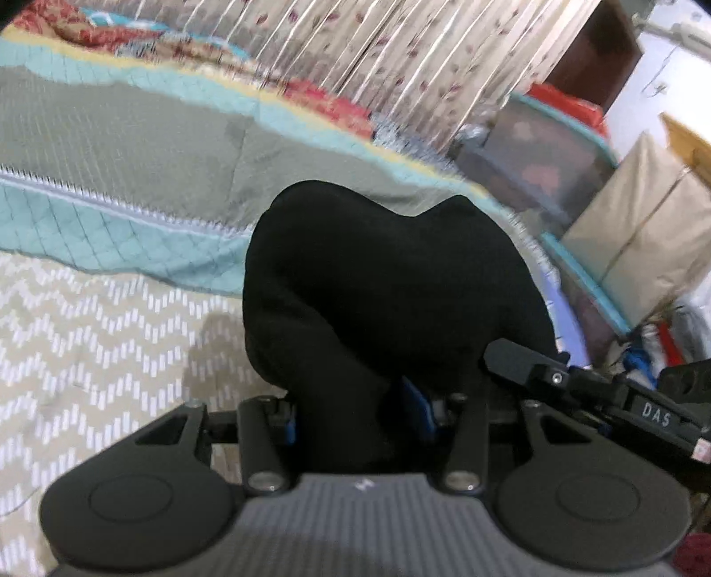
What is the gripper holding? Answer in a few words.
a bunched black cloth

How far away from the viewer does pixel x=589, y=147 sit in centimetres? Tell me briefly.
Depth: 73.0 cm.

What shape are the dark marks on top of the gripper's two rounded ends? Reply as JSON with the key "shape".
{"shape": "oval"}

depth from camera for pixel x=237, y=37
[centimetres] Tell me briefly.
About 68.9 cm from the camera.

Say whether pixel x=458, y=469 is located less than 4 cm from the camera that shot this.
No.

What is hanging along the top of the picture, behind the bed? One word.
curtain

